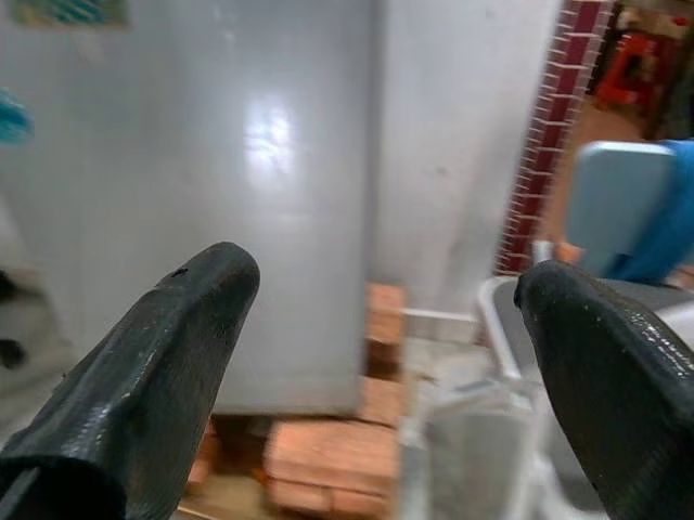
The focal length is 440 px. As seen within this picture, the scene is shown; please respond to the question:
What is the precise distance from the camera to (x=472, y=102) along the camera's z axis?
840mm

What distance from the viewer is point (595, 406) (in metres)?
0.074

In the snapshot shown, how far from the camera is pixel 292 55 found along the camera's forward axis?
1.388 feet

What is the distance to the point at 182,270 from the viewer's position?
0.278 feet

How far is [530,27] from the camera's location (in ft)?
2.539

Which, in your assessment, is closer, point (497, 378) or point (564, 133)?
point (497, 378)

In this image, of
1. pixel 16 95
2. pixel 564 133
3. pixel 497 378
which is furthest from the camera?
pixel 564 133

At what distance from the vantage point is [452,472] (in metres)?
0.857

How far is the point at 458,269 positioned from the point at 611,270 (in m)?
0.344

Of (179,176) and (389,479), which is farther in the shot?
(389,479)

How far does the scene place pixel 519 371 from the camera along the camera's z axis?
57.0 cm

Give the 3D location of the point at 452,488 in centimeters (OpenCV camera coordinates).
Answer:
(20.5, 44.4, 83.3)

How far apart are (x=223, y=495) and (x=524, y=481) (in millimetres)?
581

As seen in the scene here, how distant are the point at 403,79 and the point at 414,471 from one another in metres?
0.766

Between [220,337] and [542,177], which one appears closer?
[220,337]

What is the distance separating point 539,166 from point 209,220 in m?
0.651

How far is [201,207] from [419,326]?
755 mm

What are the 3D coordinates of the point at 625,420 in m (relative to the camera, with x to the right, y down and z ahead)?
(0.043, 0.025, 0.067)

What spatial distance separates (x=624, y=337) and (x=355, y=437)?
0.709 metres

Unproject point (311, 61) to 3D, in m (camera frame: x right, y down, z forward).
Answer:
(-0.033, -0.190, 0.425)

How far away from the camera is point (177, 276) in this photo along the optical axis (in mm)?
81

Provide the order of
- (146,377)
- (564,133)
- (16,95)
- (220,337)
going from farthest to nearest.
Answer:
1. (564,133)
2. (16,95)
3. (220,337)
4. (146,377)

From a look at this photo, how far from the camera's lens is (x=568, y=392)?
3.22 inches
